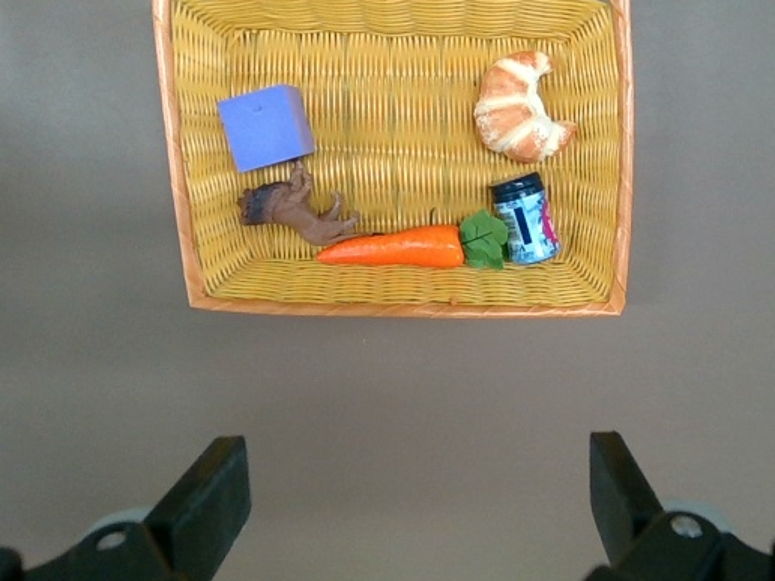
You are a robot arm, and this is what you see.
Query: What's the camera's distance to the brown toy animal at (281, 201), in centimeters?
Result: 53.3cm
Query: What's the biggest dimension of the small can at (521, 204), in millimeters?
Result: 76mm
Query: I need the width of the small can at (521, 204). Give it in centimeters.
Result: 3.9cm
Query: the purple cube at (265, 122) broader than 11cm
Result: no
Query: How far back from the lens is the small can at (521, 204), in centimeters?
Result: 51.0cm
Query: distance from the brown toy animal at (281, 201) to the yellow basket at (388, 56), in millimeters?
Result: 166mm
